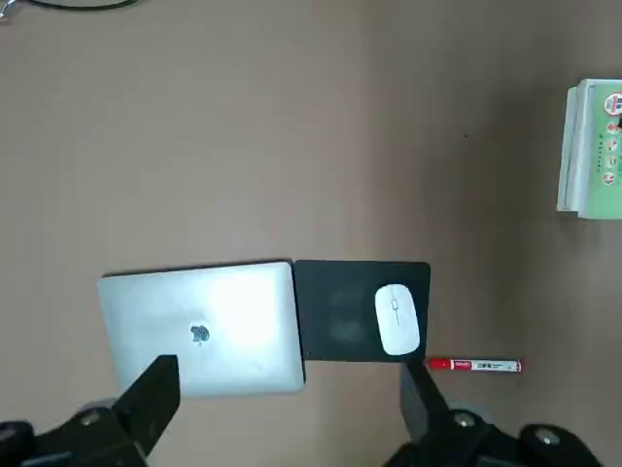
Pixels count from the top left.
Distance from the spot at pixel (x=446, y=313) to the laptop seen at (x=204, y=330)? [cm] It's about 37.9 cm.
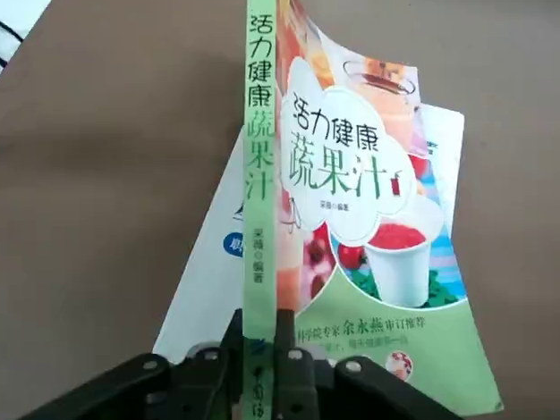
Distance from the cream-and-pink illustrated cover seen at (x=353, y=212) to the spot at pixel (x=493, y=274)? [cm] It's about 15.7 cm.
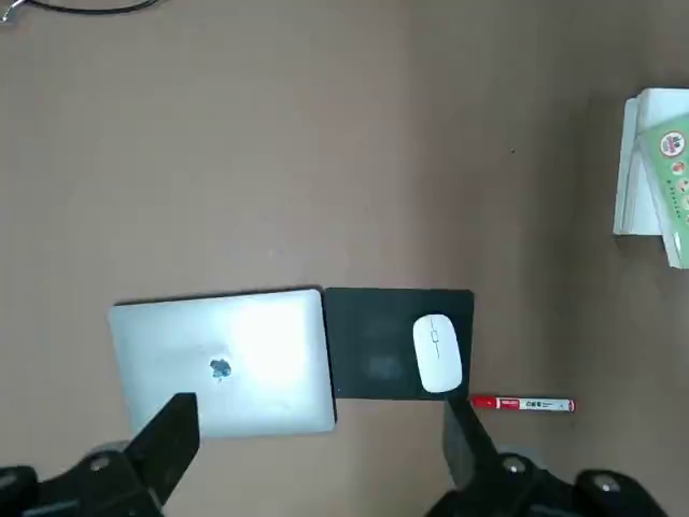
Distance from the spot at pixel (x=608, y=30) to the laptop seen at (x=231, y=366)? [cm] It's about 66.4 cm.
